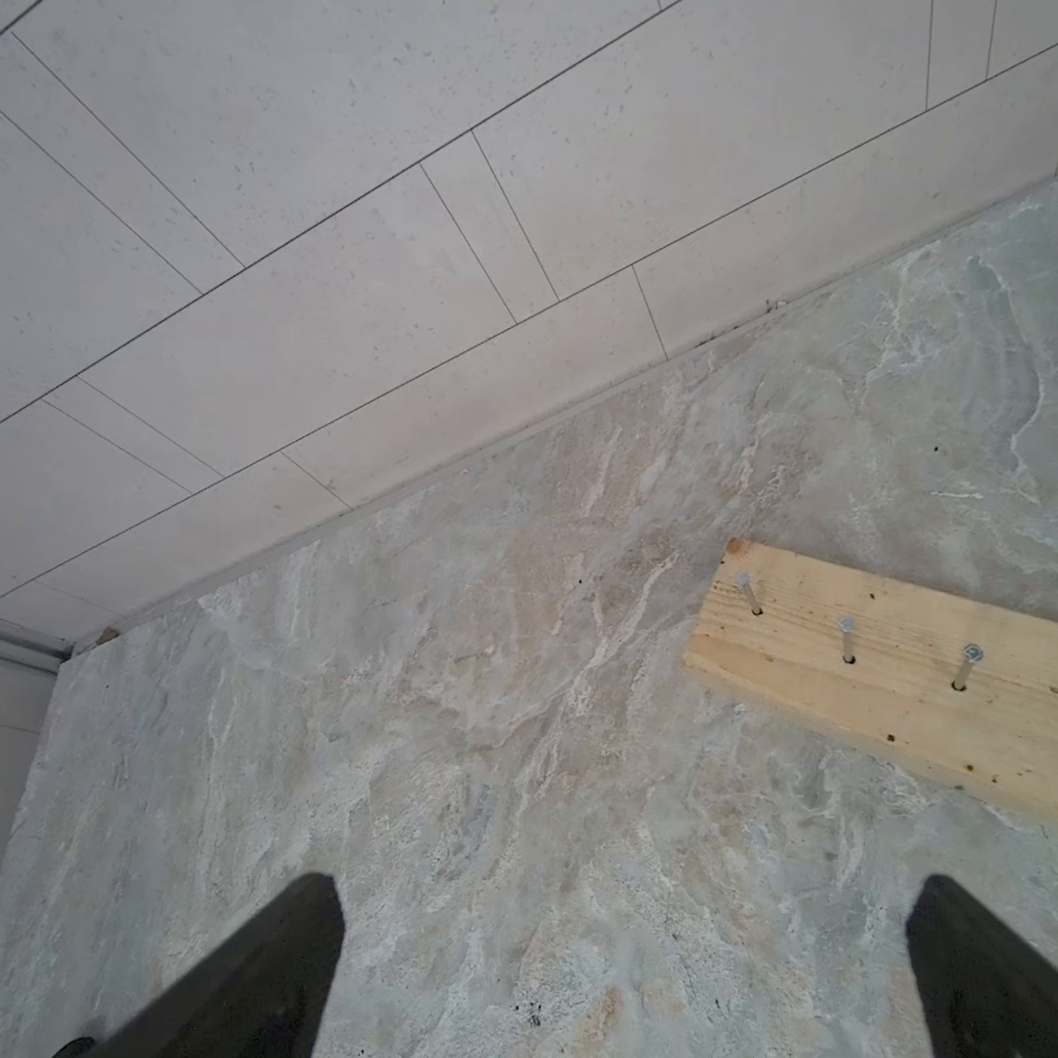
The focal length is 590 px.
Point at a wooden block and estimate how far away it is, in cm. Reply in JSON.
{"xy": [1040, 740], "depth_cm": 26.5}
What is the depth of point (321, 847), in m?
0.415
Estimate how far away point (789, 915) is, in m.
0.300
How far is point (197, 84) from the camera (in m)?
0.316
